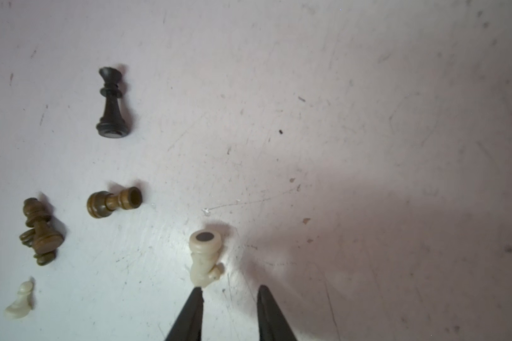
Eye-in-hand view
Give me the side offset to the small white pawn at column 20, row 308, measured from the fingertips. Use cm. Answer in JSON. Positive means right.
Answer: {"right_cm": -17.3}
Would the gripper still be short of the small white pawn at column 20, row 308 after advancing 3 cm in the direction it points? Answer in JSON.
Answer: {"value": true}
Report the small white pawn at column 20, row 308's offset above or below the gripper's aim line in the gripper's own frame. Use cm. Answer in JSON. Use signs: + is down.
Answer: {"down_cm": 7.8}
